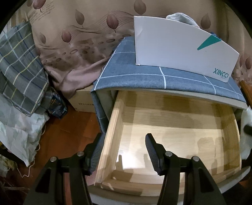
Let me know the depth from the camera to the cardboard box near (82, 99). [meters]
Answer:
About 0.551 meters from the camera.
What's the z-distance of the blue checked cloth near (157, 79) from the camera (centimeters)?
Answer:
It's roughly 15.6 centimeters from the lens.
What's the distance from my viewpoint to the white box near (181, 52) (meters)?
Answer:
Roughly 0.149 meters.
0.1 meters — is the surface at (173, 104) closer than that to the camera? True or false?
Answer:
False
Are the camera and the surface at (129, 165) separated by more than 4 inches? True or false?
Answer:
True
